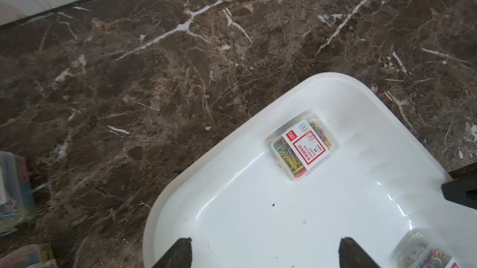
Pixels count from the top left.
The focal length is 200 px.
From the fingertips, the distance to the label near (300,137) comes to six inches.
Looking down the gripper's axis, the fingertips are behind the large shallow white plastic tray near (265,249) by three inches.
The vertical component of the large shallow white plastic tray near (265,249)'s offset from the gripper axis, in the wrist image, is four inches down.
